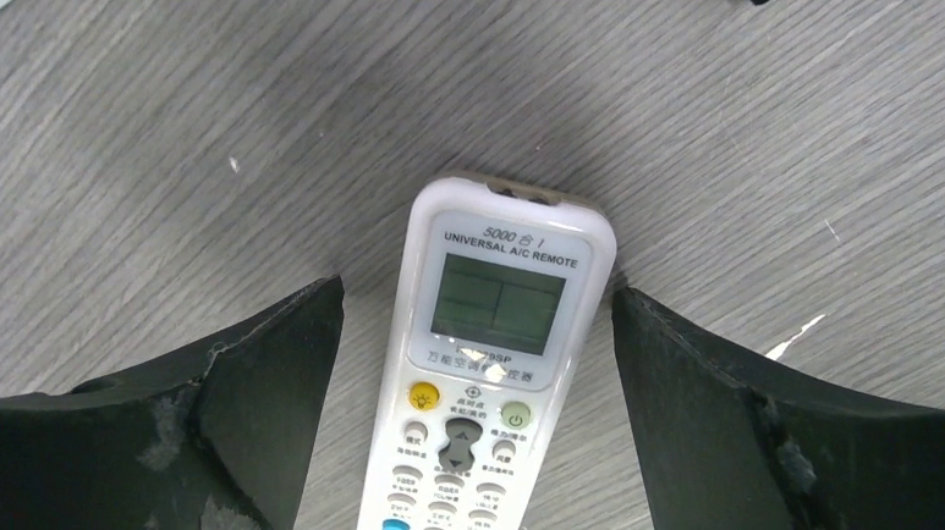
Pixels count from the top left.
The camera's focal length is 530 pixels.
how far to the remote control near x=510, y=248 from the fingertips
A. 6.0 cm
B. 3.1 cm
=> B. 3.1 cm
